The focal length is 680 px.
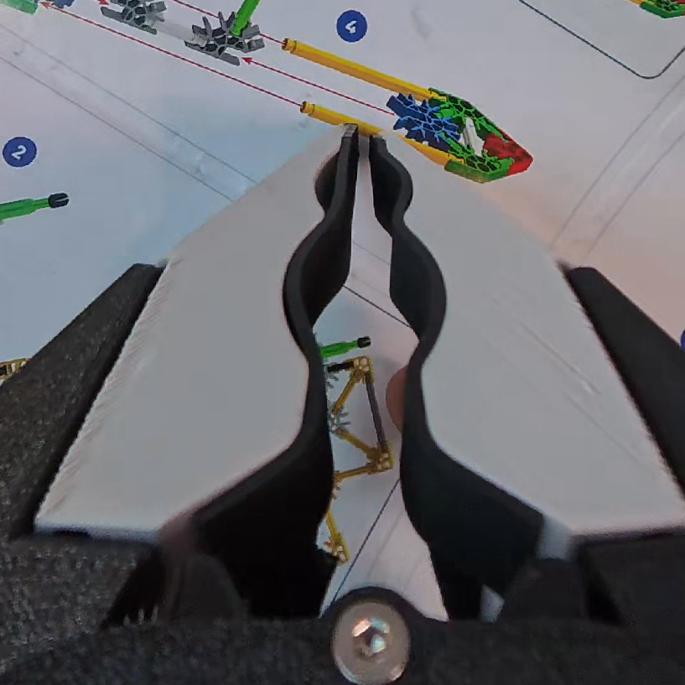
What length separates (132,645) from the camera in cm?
5.8

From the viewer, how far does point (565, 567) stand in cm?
6.5

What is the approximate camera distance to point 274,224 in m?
0.10

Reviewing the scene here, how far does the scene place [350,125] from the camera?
0.13m

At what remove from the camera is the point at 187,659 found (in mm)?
57

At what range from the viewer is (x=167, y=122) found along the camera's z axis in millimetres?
148

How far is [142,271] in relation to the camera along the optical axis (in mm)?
96

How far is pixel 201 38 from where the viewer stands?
14.4 cm
